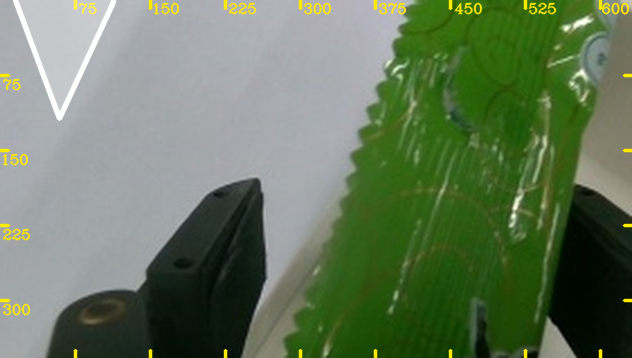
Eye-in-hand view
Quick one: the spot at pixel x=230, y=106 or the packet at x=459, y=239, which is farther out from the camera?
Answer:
the spot at pixel x=230, y=106
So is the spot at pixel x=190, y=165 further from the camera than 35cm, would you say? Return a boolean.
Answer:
false
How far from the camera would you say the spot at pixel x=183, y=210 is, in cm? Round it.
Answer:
~19cm
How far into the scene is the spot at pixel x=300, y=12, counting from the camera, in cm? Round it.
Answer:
~20cm
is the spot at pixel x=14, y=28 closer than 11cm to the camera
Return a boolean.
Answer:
false
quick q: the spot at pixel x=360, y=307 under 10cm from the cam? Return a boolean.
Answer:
true
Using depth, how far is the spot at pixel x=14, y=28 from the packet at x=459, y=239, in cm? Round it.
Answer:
~20cm
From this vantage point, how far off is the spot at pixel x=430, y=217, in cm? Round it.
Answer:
~7cm
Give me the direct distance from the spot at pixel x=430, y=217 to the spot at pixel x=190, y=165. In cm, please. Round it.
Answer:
~14cm
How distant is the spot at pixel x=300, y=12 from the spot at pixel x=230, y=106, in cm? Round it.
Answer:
~5cm
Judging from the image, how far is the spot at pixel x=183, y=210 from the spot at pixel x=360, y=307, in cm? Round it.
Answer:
~13cm
